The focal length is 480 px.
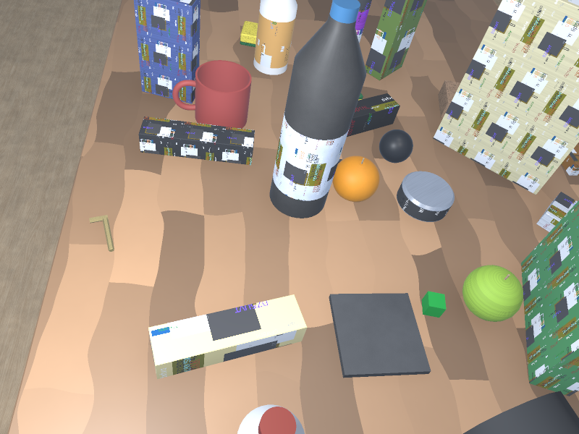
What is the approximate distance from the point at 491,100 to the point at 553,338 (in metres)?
0.40

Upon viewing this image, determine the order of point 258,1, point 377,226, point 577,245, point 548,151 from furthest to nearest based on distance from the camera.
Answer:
point 258,1 → point 548,151 → point 377,226 → point 577,245

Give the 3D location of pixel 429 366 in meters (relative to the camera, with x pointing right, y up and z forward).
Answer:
(0.172, -0.183, 0.590)

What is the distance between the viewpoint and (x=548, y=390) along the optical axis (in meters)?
0.60

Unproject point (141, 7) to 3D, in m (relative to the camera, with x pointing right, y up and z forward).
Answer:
(-0.225, 0.319, 0.733)

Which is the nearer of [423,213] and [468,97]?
[423,213]

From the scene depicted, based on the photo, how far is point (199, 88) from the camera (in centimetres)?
76.5

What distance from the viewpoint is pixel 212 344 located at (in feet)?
1.75

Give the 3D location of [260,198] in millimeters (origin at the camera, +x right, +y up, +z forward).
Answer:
(-45, 28, 734)

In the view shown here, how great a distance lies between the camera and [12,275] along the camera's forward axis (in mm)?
1407

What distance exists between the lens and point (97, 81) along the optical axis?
2033 millimetres

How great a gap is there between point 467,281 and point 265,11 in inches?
22.62

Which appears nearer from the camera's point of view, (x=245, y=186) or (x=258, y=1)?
(x=245, y=186)

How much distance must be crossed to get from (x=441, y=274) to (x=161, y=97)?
1.826ft

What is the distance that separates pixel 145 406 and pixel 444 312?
1.303ft

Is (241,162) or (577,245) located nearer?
(577,245)

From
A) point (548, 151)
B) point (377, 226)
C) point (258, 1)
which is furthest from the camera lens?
point (258, 1)

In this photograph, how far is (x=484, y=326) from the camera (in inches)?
25.58

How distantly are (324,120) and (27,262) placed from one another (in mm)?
1222

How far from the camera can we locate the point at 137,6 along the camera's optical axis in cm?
73.3

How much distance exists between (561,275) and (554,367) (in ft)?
0.38

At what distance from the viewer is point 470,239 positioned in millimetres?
749

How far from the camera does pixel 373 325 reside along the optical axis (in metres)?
0.61
